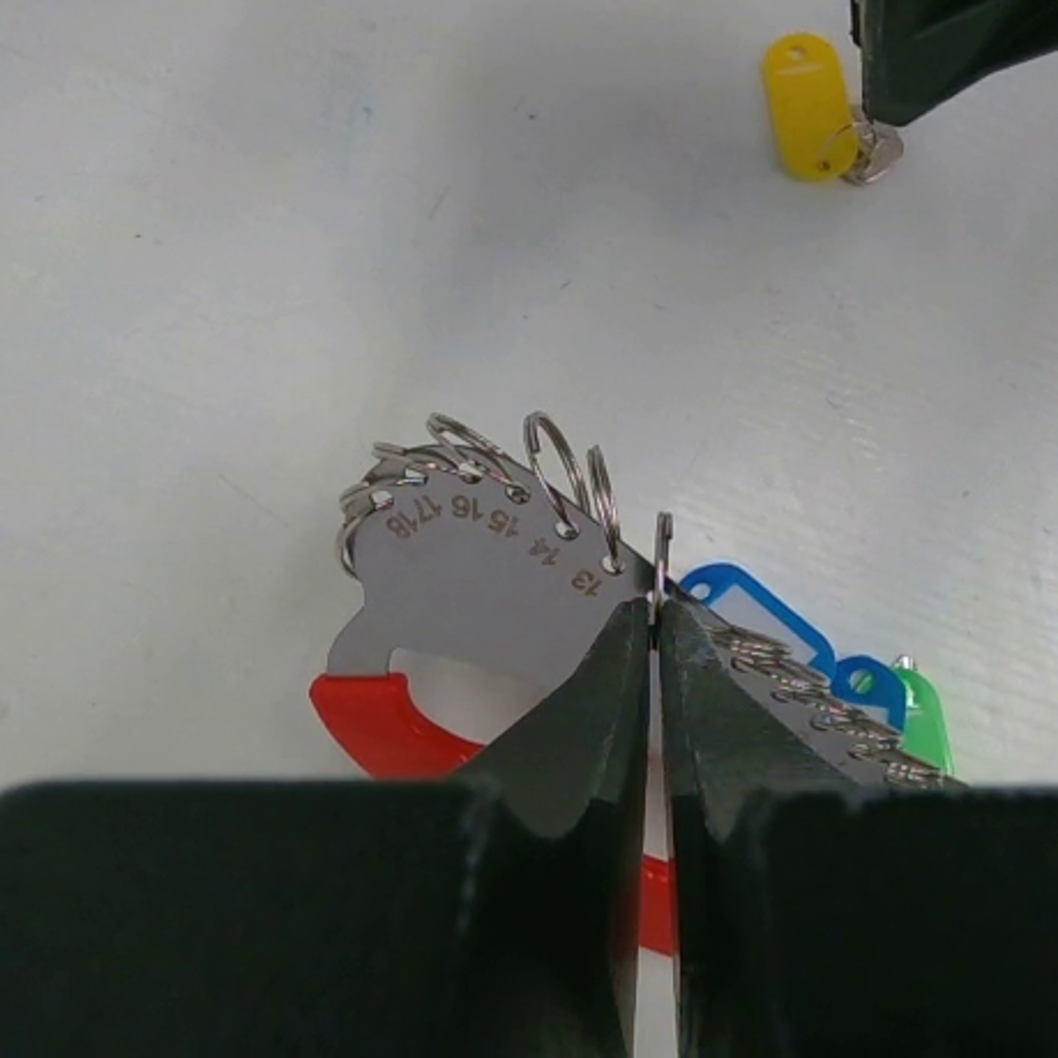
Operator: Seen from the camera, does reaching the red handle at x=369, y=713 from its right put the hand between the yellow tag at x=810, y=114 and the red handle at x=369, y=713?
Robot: Yes.
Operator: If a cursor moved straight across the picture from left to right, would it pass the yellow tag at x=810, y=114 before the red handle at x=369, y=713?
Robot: No.
